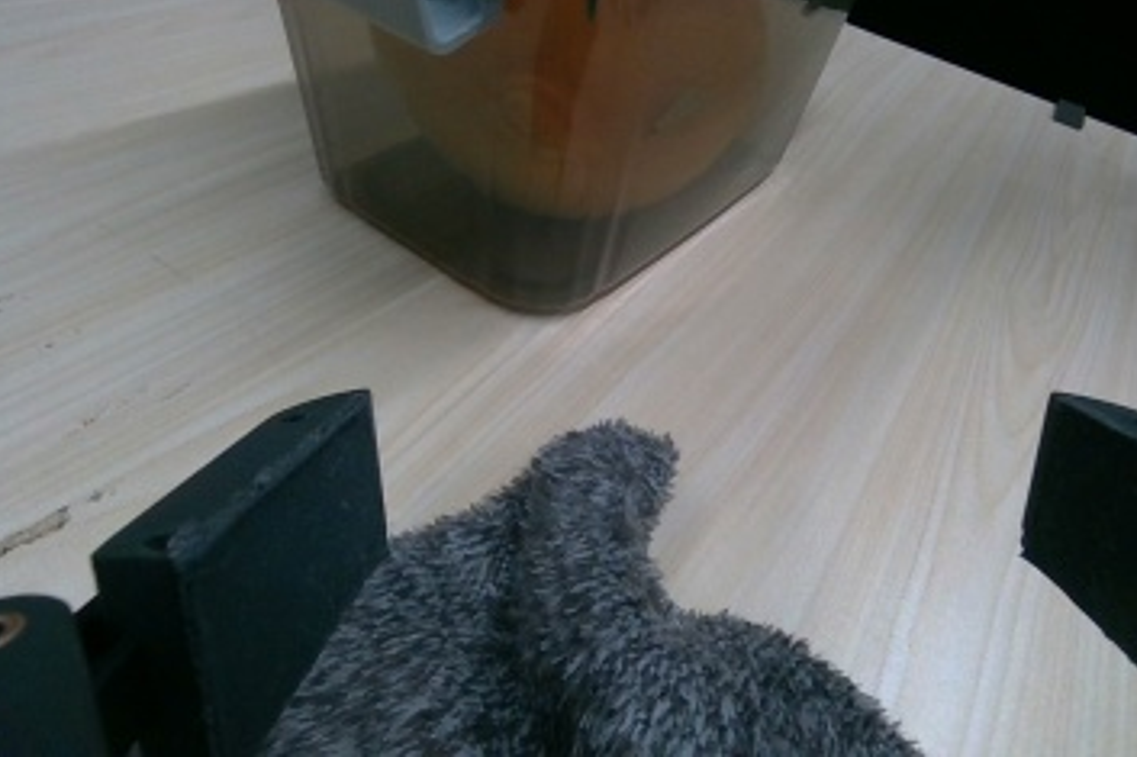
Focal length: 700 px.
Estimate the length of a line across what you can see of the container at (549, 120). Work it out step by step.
Physical size ≈ 19.8 cm
Edges: (317, 148), (784, 148)
Apparent size = 784 - 317 = 467 px
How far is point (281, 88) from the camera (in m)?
0.321
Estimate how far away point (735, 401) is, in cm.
23.3
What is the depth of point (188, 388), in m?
0.195
